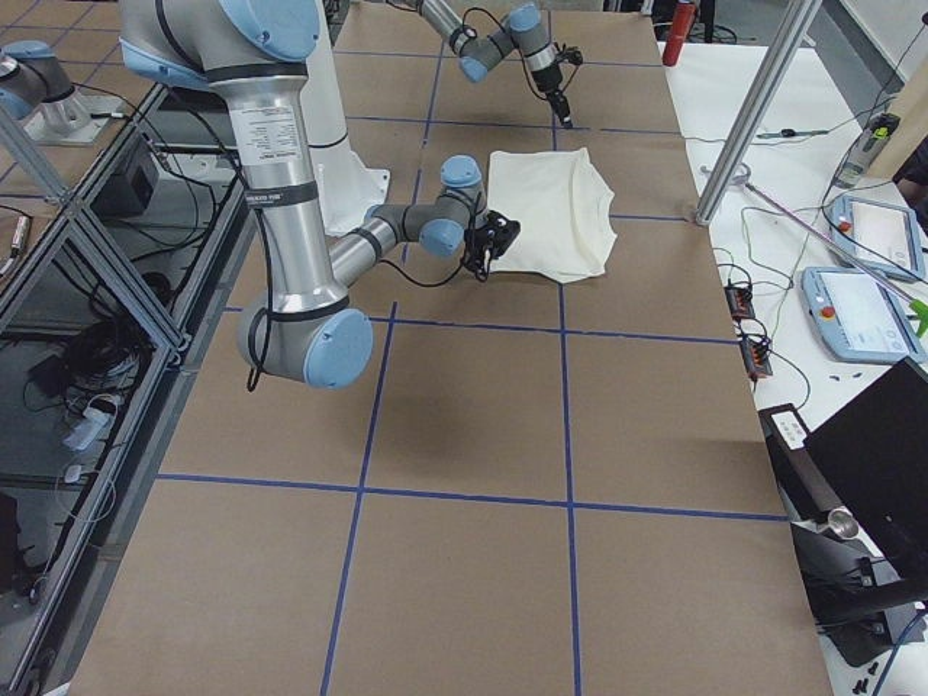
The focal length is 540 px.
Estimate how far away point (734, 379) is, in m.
1.17
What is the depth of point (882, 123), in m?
1.56
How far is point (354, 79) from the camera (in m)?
1.86
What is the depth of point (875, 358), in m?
1.30
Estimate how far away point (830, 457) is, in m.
0.96
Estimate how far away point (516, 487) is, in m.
1.03
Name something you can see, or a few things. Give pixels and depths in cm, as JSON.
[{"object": "cream long-sleeve printed shirt", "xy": [561, 203], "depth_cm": 147.4}, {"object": "green strap wristwatch", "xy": [783, 132], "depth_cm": 187.0}, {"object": "red cylinder bottle", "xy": [682, 23], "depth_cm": 198.9}, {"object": "grabber reach tool", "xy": [744, 173], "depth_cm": 172.9}, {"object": "aluminium frame post", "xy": [795, 25], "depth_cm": 101.3}]
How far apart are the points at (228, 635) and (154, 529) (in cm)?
24.5
